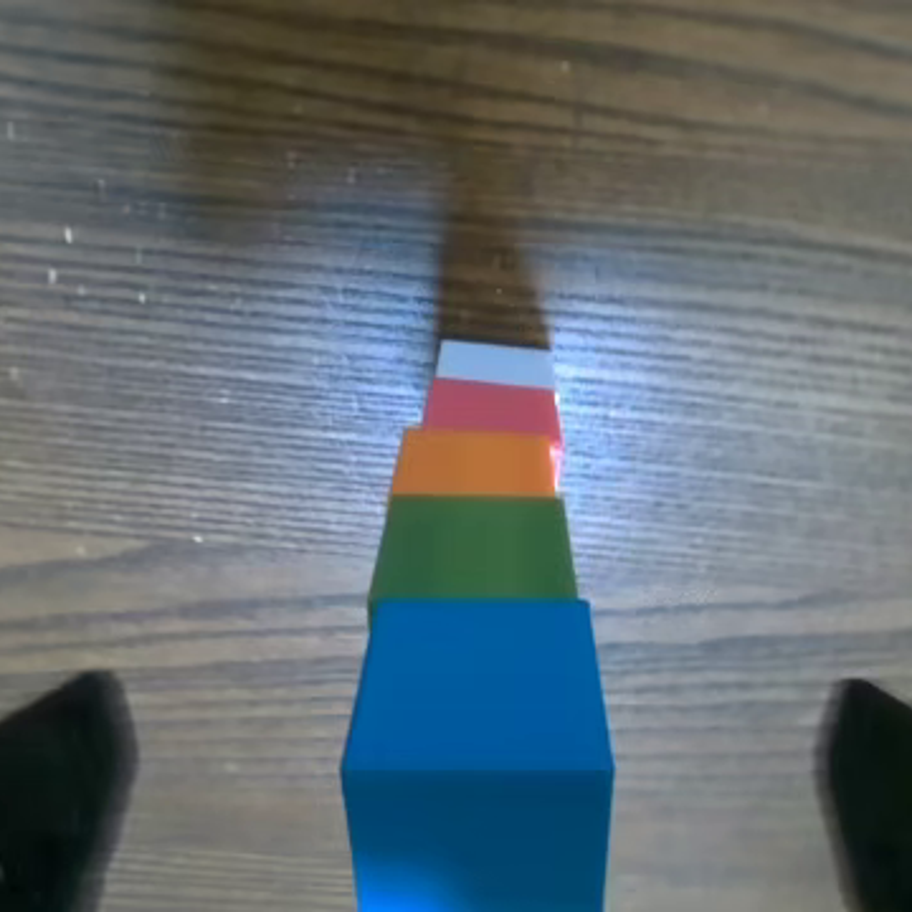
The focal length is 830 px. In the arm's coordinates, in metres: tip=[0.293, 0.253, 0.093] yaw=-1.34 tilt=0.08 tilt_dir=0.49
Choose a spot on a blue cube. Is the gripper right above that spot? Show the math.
Blue cube: at (464, 647)
Where the gripper would land: (474, 673)
Error right in the picture: about -0.001 m
Error up in the picture: about 0.003 m
Picture right, in the arm's axes = (cos(yaw), sin(yaw)) = (cos(-1.34), sin(-1.34)) = (0.229, -0.973)
Picture up, in the arm's axes = (-sin(yaw), cos(yaw)) = (0.973, 0.229)
Move = error right * picture right + error up * picture up = -0.001 * (0.229, -0.973) + 0.003 * (0.973, 0.229) = (0.003, 0.002) m
Target = tip + move = (0.293, 0.253) + (0.003, 0.002) = (0.296, 0.255) m
Distance to move = sqrt(0.003^2 + 0.002^2) = 0.004 m
Lined up (within 0.02 m)? 0.004 < 0.02, so yes
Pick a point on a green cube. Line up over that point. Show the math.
Green cube: at (469, 545)
Where the gripper would land: (474, 673)
Error right in the picture: about -0.001 m
Error up in the picture: about 0.008 m
Picture right, in the arm's axes = (cos(yaw), sin(yaw)) = (cos(-1.34), sin(-1.34)) = (0.229, -0.973)
Picture up, in the arm's axes = (-sin(yaw), cos(yaw)) = (0.973, 0.229)
Move = error right * picture right + error up * picture up = -0.001 * (0.229, -0.973) + 0.008 * (0.973, 0.229) = (0.008, 0.003) m
Target = tip + move = (0.293, 0.253) + (0.008, 0.003) = (0.301, 0.256) m
Distance to move = sqrt(0.008^2 + 0.003^2) = 0.009 m
Lined up before the move (within 0.02 m)? 0.009 < 0.02, so yes
